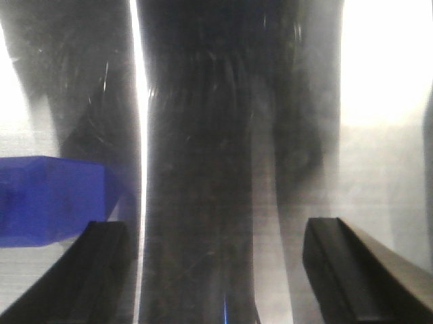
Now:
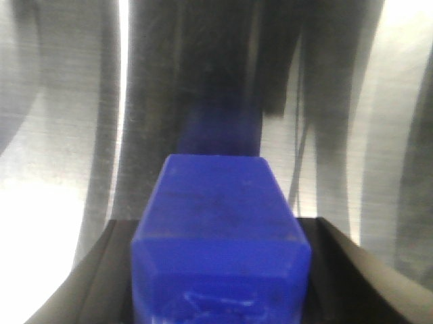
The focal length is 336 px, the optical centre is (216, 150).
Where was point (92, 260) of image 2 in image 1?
out of view
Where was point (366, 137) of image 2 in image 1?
[149, 145]
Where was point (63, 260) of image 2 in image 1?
out of view
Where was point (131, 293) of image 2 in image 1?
out of view
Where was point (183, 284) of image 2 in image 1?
out of view
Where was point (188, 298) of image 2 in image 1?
out of view
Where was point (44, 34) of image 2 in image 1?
out of view
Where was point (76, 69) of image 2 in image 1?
out of view
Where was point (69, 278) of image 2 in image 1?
out of view
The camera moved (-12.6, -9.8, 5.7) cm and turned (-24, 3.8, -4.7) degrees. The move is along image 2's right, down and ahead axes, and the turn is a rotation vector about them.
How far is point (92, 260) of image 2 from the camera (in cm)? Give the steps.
Match in image 1: out of view, so can't triangulate
Depth by eye: about 8.5 cm
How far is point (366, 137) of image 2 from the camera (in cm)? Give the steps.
Match in image 1: (149, 145)
Lens distortion: small
Without the rotation = (149, 145) rotated by (24, -3.8, 4.7) degrees = (124, -14)
Parallax in x = 124 - 366 = -242 px
Pixels from centre = 124 - 216 = -92 px
Depth = (focal length * move right - pixels from centre * move ahead) / parallax = (336 * (-12.6) - (-92) * 5.7) / (-242) = (-4233.6 - (-524.4)) / (-242) = -3709.2 / (-242) = 15.3 cm
